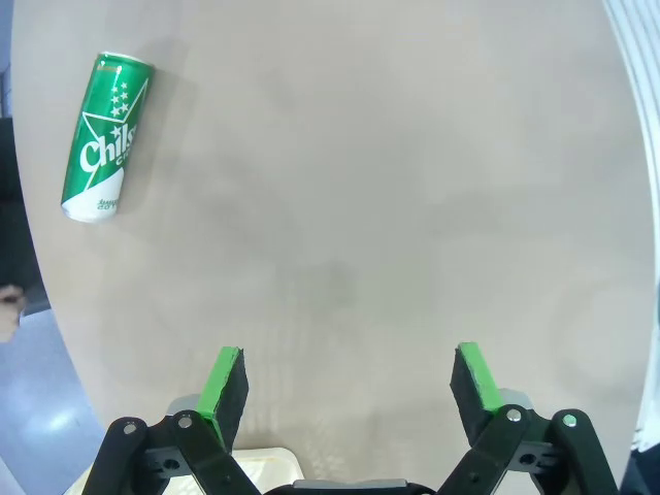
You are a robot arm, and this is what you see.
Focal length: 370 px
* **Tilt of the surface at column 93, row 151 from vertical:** 62 deg
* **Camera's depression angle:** 78 deg
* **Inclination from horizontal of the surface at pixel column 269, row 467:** 85 deg
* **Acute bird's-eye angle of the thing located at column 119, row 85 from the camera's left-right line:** 72 deg
